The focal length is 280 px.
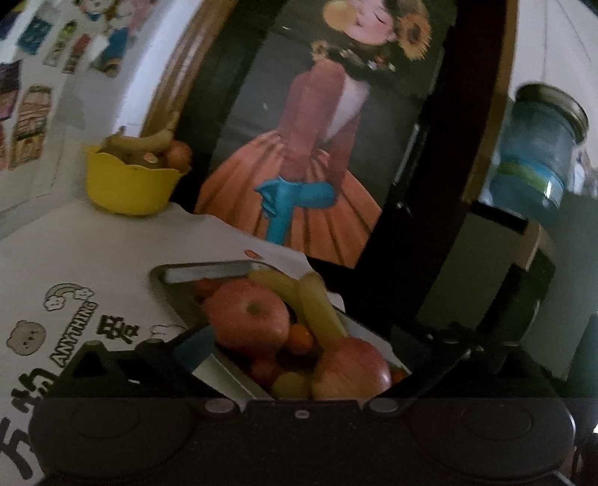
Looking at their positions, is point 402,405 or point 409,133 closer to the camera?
point 402,405

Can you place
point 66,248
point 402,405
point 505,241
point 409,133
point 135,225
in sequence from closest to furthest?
1. point 402,405
2. point 66,248
3. point 135,225
4. point 505,241
5. point 409,133

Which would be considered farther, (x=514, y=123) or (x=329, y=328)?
(x=514, y=123)

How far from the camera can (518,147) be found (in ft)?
2.08

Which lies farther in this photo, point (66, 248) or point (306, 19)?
point (306, 19)

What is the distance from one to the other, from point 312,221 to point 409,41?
802mm

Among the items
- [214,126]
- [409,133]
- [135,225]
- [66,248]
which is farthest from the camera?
[409,133]

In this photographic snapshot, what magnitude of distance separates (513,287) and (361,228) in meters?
0.57

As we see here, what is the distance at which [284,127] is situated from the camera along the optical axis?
0.79 meters

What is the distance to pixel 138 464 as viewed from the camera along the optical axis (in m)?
0.04

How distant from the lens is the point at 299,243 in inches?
37.29

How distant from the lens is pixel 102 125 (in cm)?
40.7

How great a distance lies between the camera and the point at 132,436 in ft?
0.14

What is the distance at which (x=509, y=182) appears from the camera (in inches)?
26.06

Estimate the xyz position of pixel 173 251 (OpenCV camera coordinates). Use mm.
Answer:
(-191, -10, 387)

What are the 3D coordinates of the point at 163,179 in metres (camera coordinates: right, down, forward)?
(-0.226, -0.129, 0.405)

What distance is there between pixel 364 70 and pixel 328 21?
0.22 meters

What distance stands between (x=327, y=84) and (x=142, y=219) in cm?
68.4

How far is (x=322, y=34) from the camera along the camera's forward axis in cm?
68.8

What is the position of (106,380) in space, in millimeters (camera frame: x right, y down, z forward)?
(-57, 36, 61)

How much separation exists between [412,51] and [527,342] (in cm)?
111.9

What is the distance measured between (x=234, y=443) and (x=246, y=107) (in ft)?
2.80

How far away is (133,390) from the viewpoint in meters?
0.06
